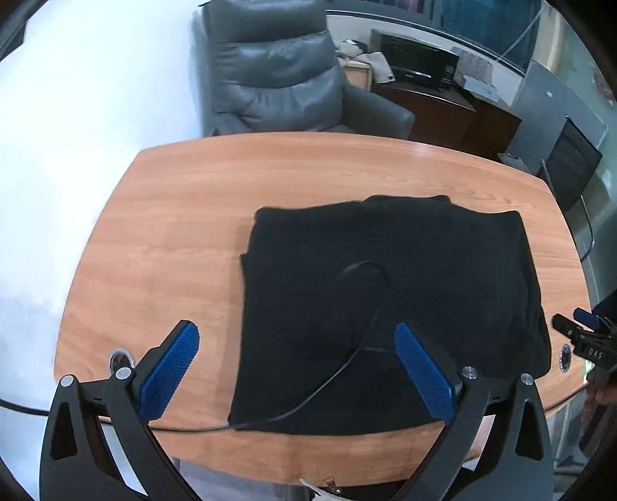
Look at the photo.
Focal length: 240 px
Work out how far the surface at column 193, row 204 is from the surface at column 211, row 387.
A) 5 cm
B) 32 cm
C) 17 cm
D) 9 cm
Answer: B
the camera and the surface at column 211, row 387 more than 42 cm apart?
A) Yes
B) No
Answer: B
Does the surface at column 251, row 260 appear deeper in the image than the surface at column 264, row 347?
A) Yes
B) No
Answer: A
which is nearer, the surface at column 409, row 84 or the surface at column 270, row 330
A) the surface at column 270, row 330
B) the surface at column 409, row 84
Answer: A
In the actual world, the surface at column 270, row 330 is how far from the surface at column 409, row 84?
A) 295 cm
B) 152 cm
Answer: B
